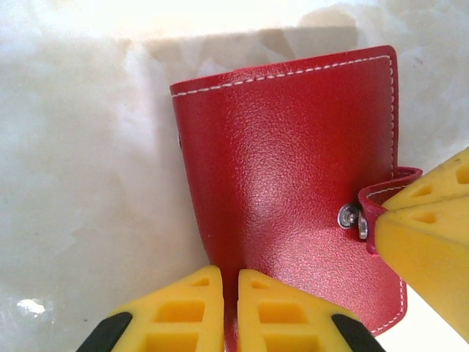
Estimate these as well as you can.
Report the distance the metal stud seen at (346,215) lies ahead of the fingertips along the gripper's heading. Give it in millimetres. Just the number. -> 9
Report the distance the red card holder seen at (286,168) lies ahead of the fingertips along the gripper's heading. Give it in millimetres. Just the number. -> 5
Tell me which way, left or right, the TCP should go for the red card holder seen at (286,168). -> right
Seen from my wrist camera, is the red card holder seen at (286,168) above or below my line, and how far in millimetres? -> 38 up
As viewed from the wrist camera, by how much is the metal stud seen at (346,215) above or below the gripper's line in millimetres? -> 21 up
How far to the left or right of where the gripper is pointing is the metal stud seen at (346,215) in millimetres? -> 37 to the right
